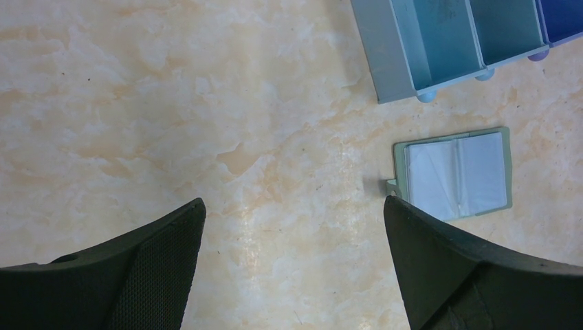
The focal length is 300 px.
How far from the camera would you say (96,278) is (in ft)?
0.217

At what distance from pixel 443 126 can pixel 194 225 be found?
322mm

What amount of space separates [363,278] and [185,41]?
1.041ft

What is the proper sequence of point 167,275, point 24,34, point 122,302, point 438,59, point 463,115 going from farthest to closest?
1. point 463,115
2. point 438,59
3. point 24,34
4. point 167,275
5. point 122,302

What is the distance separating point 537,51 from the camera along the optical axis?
28.0 centimetres

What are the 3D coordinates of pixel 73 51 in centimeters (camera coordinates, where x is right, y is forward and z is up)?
(-20.0, 26.3, 10.1)

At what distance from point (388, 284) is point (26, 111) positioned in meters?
0.407

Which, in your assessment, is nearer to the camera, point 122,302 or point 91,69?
point 122,302

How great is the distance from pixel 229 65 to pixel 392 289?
313 millimetres

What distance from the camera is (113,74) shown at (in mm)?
272

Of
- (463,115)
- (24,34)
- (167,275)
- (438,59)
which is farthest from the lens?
(463,115)

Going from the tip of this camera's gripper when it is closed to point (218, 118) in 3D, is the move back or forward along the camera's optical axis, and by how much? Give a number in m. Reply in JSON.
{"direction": "forward", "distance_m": 0.146}

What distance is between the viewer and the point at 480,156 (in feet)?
1.185

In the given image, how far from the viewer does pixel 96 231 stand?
278mm

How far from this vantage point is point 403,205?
5.00 inches

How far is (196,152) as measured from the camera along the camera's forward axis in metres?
0.293

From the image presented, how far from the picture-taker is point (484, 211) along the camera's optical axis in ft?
1.215

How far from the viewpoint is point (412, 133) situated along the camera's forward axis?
1.132 ft

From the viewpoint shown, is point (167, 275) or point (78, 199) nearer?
point (167, 275)

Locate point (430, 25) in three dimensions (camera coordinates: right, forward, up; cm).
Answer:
(14.2, 31.2, 14.8)

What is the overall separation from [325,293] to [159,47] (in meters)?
0.309

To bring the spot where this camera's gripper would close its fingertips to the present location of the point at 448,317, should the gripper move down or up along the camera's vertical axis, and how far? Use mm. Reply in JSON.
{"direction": "down", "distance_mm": 26}

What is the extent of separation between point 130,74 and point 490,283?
1.011ft

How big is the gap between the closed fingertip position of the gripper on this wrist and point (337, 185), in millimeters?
185

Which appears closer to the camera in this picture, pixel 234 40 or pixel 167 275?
pixel 167 275

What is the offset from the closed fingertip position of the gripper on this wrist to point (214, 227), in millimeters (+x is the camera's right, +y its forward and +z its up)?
(-83, 153, -45)

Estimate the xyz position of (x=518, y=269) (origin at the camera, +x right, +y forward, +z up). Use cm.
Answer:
(4.7, 6.1, -2.2)
